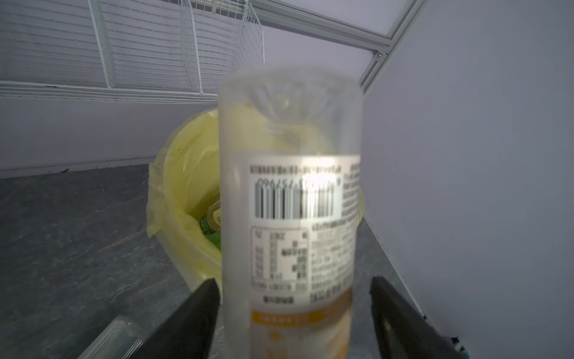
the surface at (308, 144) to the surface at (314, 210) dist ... 0.021 m
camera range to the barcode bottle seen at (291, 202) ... 0.068 m
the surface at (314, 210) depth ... 0.069 m
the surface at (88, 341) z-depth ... 0.335 m
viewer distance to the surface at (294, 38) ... 0.494 m
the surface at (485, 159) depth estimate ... 0.467 m
